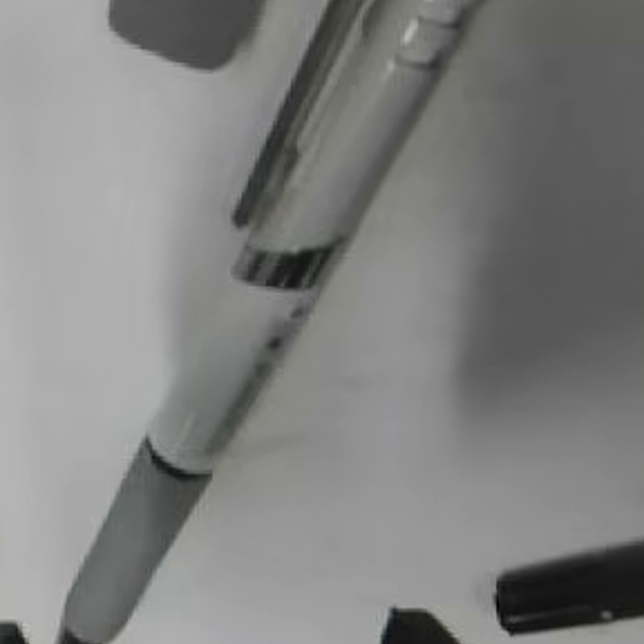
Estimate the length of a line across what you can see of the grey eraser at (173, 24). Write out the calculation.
Physical size ≈ 1.8 cm
Endpoints: (110, 24), (258, 24)
Size in pixels = 258 − 110 = 148 px
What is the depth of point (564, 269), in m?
0.140
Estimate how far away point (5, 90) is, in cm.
13.7
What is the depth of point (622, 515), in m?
0.160
